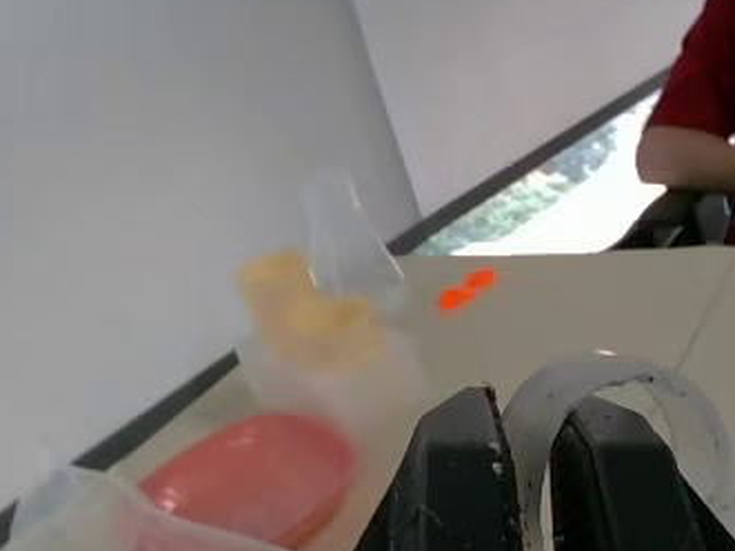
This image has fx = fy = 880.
estimated 3D distance, the point at (638, 456) to the point at (334, 374) (centimetres)	50.1
real distance the point at (593, 501) to the point at (376, 54) (centimetres)	106.5
larger camera distance the point at (376, 54) or the point at (158, 449)	point at (376, 54)
greater camera distance (the point at (334, 374), the point at (593, 501))	point at (334, 374)
